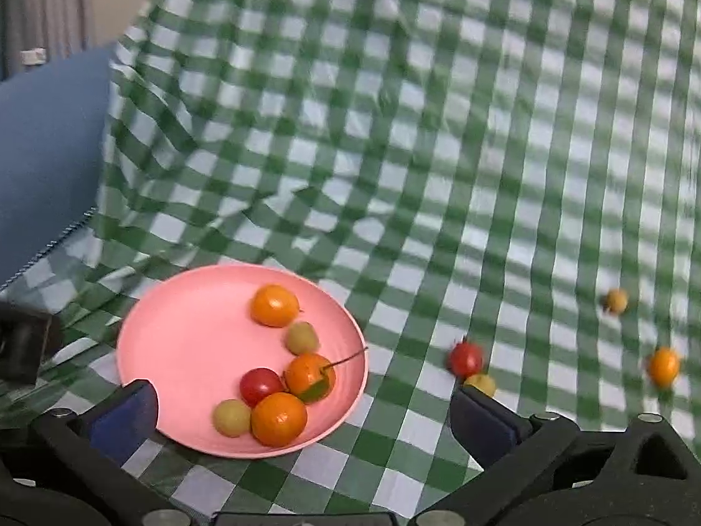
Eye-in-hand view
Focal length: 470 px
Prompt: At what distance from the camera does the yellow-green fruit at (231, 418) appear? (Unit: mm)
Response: Somewhere near 314 mm.

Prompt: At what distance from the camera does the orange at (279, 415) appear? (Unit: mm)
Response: Somewhere near 299 mm.

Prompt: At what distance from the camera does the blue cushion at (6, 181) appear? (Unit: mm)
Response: Somewhere near 341 mm.

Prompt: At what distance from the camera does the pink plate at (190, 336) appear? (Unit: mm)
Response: Somewhere near 387 mm.

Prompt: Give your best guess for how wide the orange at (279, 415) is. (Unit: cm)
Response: The orange at (279, 415): about 3.9 cm.

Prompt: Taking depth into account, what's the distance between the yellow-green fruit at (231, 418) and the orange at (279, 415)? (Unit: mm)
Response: Roughly 38 mm in a straight line.

